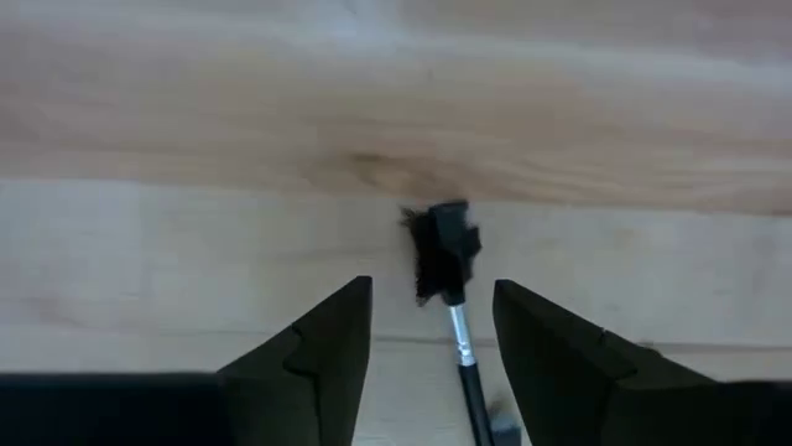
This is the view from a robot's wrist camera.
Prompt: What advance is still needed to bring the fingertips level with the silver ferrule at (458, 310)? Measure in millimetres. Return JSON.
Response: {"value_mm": 13}

